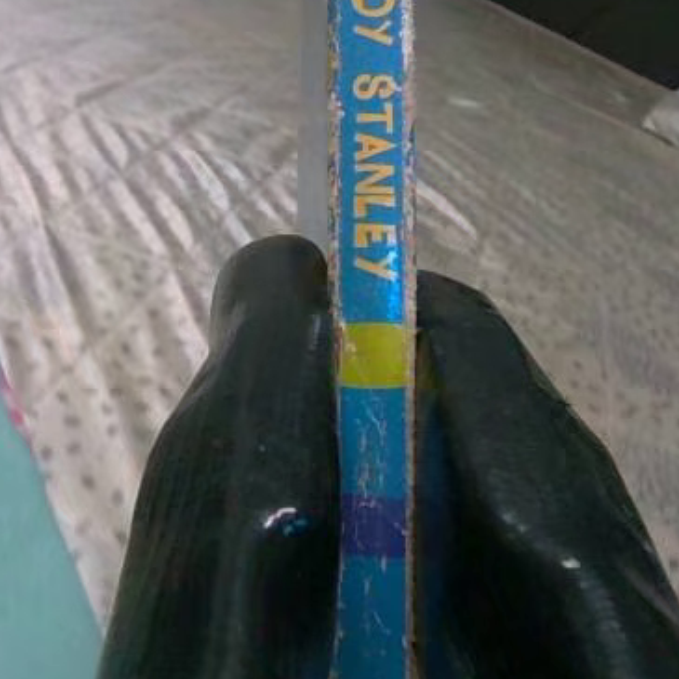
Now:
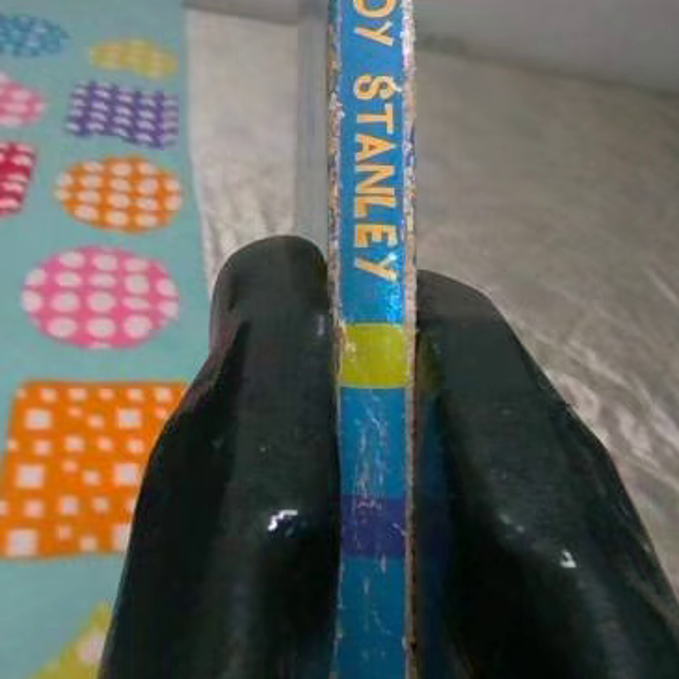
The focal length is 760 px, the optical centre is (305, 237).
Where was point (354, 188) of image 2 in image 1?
moved
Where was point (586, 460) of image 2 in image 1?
on the gripper
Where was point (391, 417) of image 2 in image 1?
moved
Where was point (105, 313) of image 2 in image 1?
out of view
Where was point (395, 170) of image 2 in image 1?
moved
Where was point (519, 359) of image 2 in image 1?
on the gripper
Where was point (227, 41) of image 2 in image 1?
out of view
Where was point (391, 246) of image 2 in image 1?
moved
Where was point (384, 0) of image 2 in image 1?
moved
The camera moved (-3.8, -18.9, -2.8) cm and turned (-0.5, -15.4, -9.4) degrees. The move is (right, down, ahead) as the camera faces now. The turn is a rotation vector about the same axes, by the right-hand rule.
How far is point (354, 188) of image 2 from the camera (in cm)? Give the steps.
In image 1: it moved, so can't triangulate
Estimated depth ≈ 7.1 cm
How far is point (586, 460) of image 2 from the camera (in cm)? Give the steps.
In image 1: it moves with the camera, so can't triangulate
Estimated depth ≈ 6.3 cm
